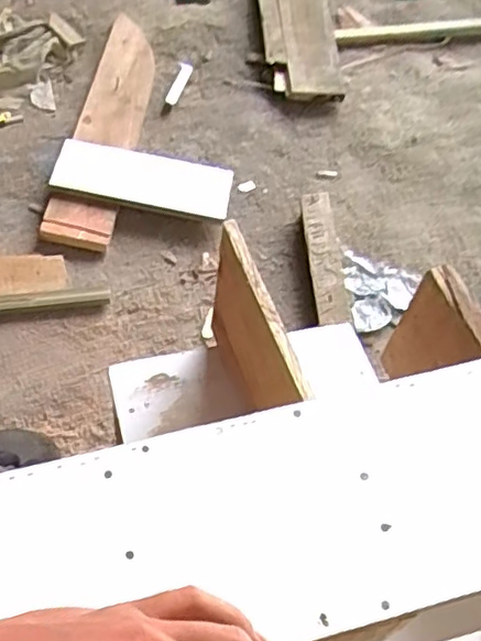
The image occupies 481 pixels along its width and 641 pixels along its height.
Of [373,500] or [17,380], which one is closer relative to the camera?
[373,500]

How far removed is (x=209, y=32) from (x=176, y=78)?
0.172 metres

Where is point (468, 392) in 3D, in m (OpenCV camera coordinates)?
(0.131, 0.043, 0.396)

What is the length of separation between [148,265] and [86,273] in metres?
0.090

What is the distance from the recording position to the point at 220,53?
1251 mm

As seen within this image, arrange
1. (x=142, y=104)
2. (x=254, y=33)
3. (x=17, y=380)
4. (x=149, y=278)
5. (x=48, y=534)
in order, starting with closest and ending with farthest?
1. (x=48, y=534)
2. (x=17, y=380)
3. (x=149, y=278)
4. (x=142, y=104)
5. (x=254, y=33)

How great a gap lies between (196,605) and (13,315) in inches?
24.94

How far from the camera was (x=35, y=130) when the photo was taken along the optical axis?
1.051 metres

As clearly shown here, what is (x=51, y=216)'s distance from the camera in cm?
91.6

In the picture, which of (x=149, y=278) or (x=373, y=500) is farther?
(x=149, y=278)

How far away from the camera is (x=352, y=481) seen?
1.161ft

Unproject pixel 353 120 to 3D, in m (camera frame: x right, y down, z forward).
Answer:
(0.192, -0.346, 1.180)

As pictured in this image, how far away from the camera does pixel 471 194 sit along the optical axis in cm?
112.9

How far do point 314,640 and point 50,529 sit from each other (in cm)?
13.9

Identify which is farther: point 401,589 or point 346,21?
point 346,21

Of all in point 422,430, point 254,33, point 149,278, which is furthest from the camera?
point 254,33

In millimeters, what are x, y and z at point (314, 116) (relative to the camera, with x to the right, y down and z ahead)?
(123, -353, 1168)

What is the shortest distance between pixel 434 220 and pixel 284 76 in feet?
1.243

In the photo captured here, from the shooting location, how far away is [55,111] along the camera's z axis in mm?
1098

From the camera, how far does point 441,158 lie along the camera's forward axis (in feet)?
3.826

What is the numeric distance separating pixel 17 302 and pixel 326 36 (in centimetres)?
80.5

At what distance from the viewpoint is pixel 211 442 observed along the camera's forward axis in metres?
0.356

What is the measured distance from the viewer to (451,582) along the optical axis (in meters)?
0.327
